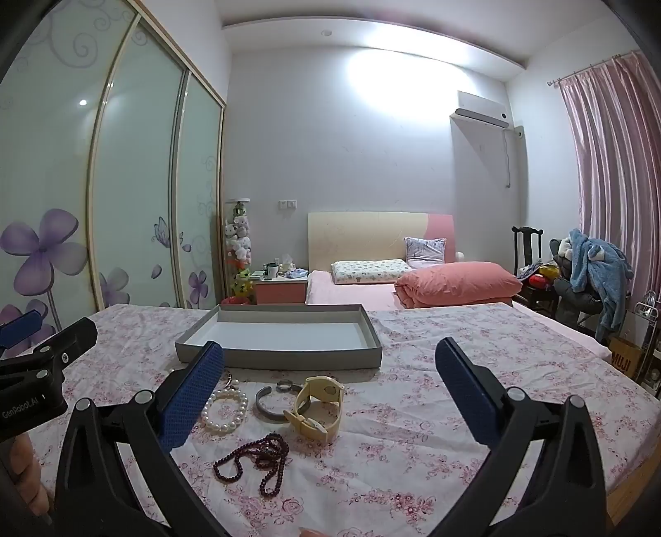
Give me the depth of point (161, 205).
Its depth is about 137.1 cm.
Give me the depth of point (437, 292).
Its depth is about 124.6 cm.
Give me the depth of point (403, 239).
Its depth is about 239.8 cm.
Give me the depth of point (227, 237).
Its depth is about 220.8 cm.
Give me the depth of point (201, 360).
Its depth is about 8.5 cm.
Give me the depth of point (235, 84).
Its depth is about 212.9 cm.
